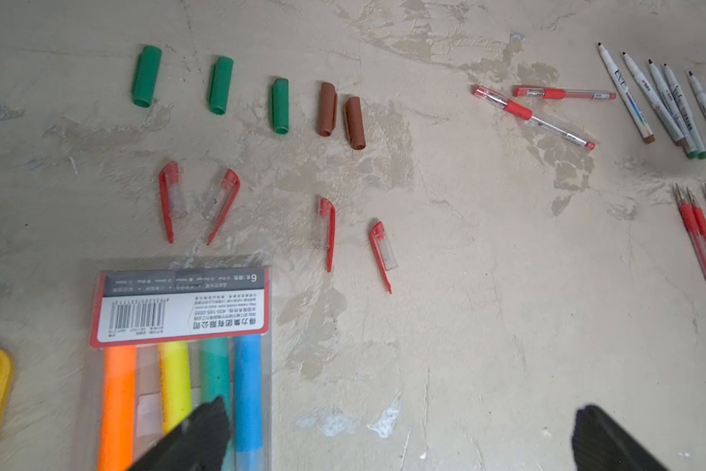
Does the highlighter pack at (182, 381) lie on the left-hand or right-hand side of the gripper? Left, as far as I can tell.
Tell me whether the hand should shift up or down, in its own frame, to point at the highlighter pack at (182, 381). Go down.
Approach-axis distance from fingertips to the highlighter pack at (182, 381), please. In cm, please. Estimated 8.9 cm.
